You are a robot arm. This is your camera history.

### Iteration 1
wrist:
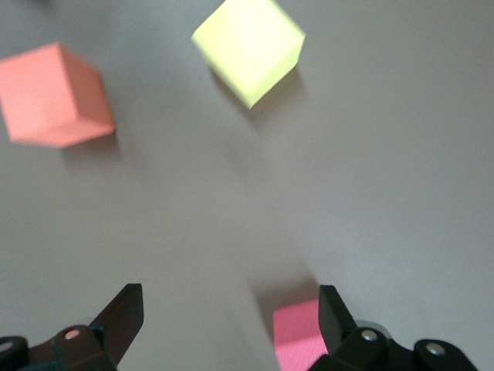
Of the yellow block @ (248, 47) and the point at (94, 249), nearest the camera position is the yellow block @ (248, 47).

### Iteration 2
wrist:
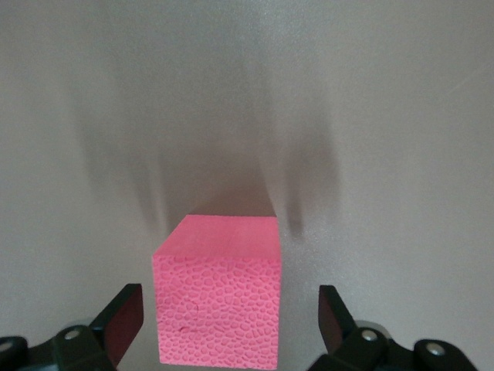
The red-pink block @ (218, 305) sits 5.5 in from the camera.
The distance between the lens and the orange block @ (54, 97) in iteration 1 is 9.3 in.
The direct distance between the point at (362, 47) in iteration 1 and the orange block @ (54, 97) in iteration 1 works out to 10.7 in.
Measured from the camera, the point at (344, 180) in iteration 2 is 7.3 in away.
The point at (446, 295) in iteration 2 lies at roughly 7.8 in from the camera.
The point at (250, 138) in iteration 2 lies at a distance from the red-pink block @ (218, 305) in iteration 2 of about 3.8 in.
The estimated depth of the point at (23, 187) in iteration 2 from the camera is 7.8 in.
